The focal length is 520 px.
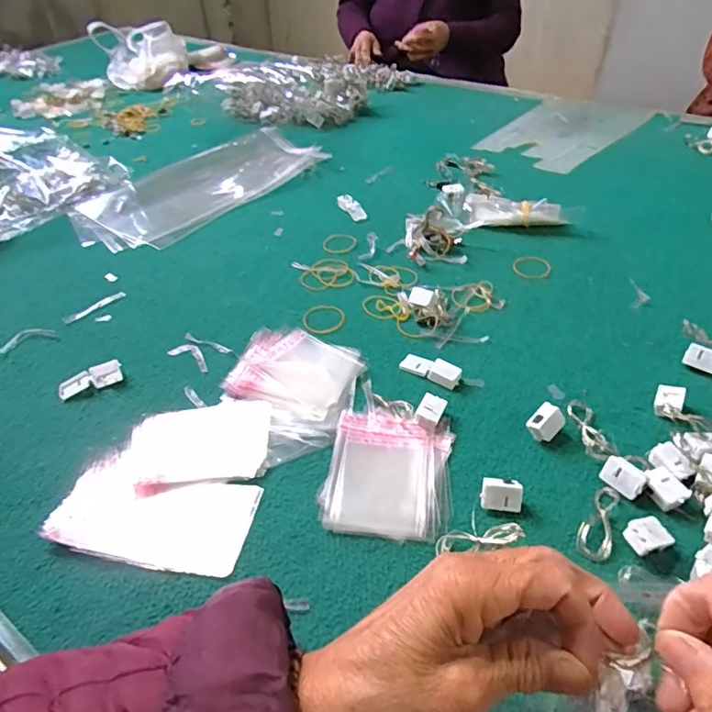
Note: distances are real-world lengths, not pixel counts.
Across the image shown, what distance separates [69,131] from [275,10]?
6.184 feet

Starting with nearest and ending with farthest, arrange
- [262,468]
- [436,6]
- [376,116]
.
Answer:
[262,468], [376,116], [436,6]

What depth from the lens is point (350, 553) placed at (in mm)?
345

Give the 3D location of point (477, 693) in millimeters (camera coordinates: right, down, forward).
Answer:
(47, 131, 200)

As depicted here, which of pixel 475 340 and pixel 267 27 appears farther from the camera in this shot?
pixel 267 27

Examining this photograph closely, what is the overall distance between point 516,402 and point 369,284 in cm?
22.0

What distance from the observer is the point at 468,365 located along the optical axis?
0.47 m

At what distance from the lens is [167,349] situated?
0.52 m

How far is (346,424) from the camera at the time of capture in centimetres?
42.0

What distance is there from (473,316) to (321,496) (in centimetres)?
25.2

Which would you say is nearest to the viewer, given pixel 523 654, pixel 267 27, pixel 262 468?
pixel 523 654

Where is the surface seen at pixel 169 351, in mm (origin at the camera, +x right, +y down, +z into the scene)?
(-183, -4, 505)

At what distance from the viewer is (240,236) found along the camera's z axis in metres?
0.66

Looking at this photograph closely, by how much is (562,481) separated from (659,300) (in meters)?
0.26

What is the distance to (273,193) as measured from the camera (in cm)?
76.6

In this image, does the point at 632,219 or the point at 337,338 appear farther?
the point at 632,219

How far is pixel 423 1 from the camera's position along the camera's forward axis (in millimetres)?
1332

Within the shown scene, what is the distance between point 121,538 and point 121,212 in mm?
527

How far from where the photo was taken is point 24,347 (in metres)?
0.52

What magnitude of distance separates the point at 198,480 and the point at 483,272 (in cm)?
37.4

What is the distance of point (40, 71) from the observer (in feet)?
4.17

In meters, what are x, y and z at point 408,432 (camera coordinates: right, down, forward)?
(0.042, 0.062, 0.415)

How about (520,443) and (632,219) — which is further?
(632,219)
